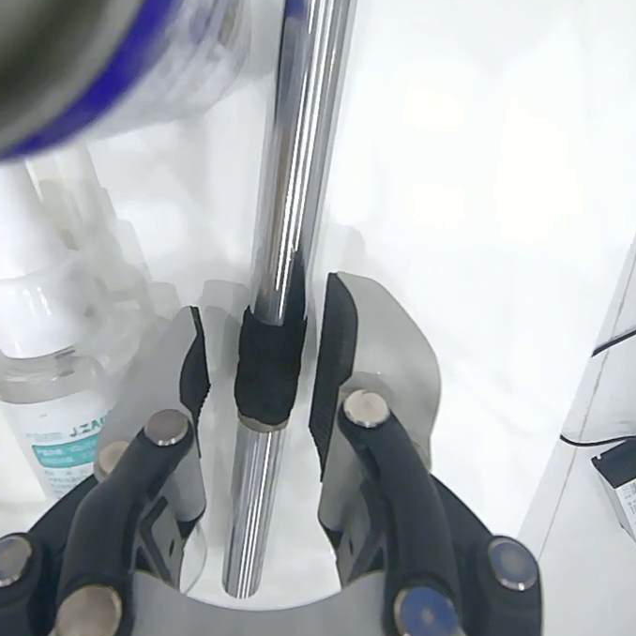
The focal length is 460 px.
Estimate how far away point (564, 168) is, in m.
0.12
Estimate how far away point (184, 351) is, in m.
0.11
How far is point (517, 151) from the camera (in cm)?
11.8
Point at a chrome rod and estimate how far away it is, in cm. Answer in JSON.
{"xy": [307, 75], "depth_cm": 9.9}
